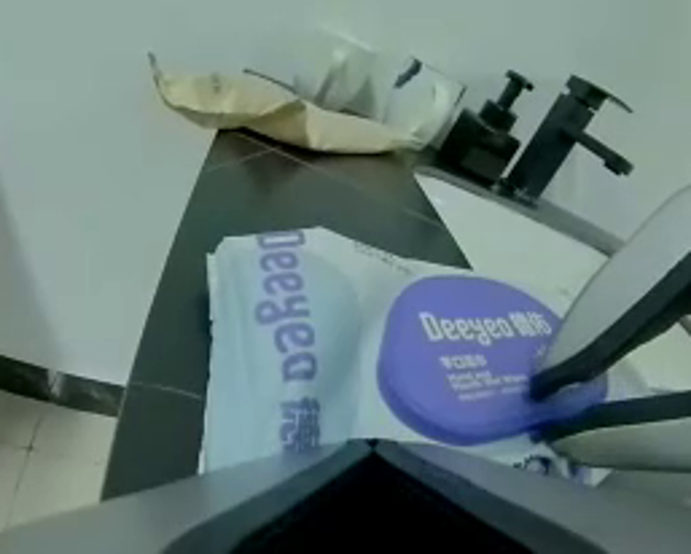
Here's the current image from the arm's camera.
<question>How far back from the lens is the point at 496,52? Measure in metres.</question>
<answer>About 0.44 m.</answer>
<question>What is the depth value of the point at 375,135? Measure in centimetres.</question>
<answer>About 35 cm.</answer>
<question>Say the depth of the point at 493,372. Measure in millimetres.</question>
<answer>About 136 mm.</answer>
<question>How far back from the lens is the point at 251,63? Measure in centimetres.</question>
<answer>About 42 cm.</answer>
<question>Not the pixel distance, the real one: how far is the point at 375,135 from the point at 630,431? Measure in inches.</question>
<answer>About 12 in.</answer>
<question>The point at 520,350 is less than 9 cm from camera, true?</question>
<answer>No.</answer>
